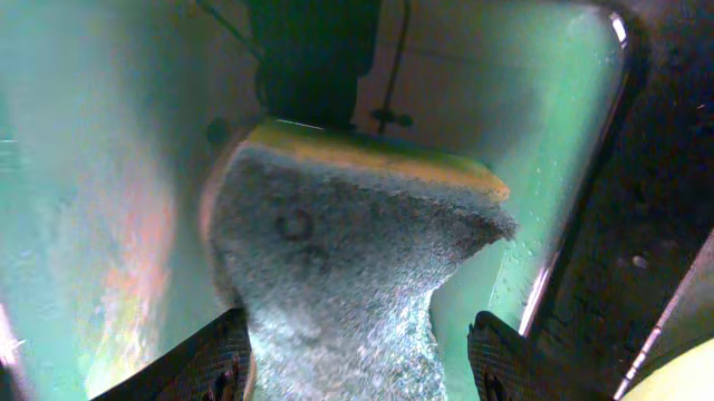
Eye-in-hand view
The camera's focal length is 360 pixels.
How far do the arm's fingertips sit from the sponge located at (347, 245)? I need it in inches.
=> 1.2
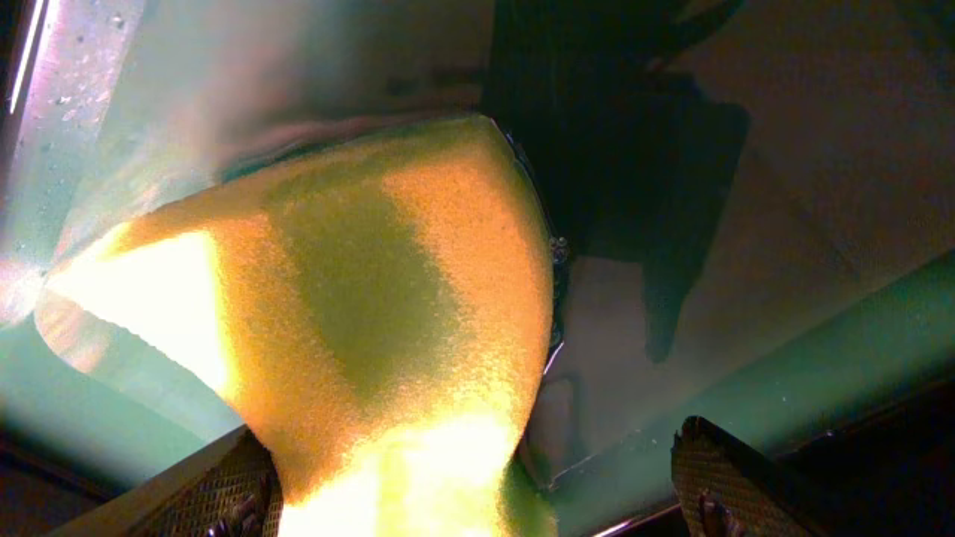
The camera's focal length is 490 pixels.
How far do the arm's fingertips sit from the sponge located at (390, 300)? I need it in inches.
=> 1.4
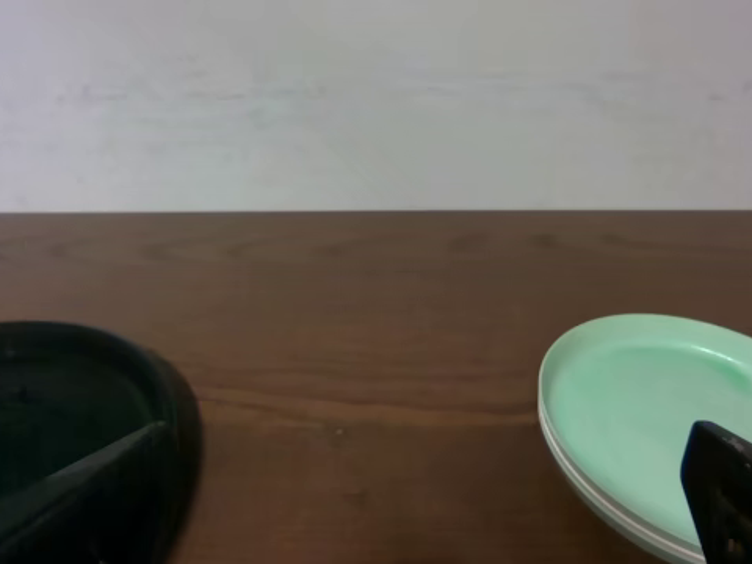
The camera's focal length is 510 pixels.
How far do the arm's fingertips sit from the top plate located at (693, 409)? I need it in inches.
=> 11.3
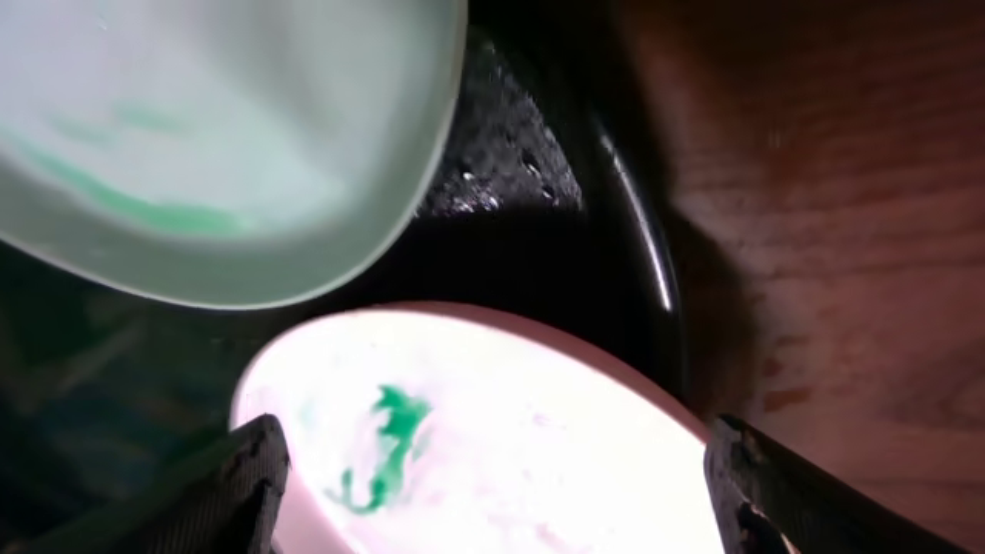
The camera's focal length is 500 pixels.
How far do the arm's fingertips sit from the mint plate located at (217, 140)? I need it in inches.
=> 4.3
